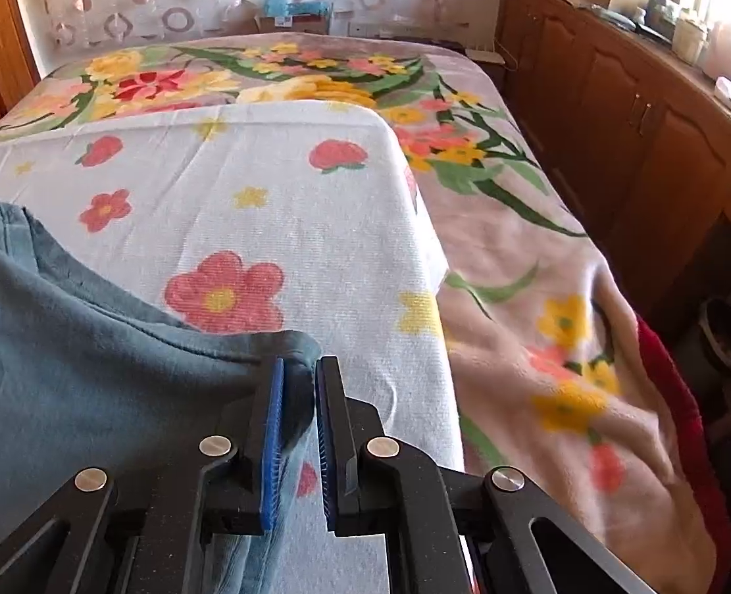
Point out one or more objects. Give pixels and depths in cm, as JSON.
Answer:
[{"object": "pants", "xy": [39, 377], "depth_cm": 12.9}, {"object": "pink flowered blanket", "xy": [533, 277], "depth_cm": 52.6}, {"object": "wooden cabinet", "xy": [632, 133], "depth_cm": 96.9}]

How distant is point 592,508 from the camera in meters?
0.340

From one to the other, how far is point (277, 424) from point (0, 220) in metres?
0.192

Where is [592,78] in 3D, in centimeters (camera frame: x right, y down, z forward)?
(80.7, -70.2, 108.5)

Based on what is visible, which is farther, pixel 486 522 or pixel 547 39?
pixel 547 39

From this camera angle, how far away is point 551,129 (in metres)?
1.414

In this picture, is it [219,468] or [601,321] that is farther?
[601,321]

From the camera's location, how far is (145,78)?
88.4 cm

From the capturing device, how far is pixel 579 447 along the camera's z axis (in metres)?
0.378

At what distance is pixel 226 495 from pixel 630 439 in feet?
1.569

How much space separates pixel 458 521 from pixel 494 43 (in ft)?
7.107

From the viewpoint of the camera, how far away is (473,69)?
106.6 centimetres

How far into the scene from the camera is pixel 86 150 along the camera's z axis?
0.247 meters

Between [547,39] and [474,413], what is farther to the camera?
[547,39]

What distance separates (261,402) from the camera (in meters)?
0.095

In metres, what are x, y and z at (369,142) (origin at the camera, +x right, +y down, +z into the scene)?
(0.005, -0.103, 0.262)

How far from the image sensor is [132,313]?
0.159 meters

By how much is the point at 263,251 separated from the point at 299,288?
0.030m
